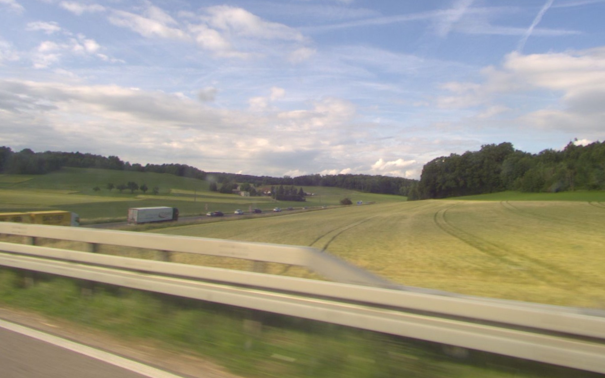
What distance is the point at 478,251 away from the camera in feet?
113

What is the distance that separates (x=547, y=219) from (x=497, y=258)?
41.9 metres

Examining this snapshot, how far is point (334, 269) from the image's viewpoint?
95.4ft

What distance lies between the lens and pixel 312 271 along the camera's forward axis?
32098 millimetres

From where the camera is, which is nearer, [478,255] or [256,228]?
[478,255]

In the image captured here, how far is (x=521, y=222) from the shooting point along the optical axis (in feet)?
206

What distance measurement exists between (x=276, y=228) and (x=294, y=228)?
10.9 ft

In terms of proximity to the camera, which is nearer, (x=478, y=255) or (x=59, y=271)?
(x=59, y=271)

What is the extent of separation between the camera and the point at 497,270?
25.9 metres

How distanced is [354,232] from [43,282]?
51.7 metres

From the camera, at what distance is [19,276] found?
6455 mm

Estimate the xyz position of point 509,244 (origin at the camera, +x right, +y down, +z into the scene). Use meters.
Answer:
(17.90, 4.59, 37.54)

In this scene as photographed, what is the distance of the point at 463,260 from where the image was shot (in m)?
30.2

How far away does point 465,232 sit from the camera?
51.1 metres

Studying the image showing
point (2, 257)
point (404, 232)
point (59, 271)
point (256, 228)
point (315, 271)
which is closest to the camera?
point (59, 271)

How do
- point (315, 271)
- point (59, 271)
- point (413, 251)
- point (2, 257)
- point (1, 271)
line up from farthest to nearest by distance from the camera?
point (413, 251) → point (315, 271) → point (1, 271) → point (2, 257) → point (59, 271)

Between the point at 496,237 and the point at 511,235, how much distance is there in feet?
11.1

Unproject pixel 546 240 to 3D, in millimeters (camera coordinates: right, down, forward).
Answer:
(22665, 4570, 40381)

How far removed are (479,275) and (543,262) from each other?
633 centimetres

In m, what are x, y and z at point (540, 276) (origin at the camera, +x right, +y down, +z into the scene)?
(13.01, 4.57, 23.69)

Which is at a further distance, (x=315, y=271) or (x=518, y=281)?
(x=315, y=271)

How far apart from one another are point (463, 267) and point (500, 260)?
5110mm

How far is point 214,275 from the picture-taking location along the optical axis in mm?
27457
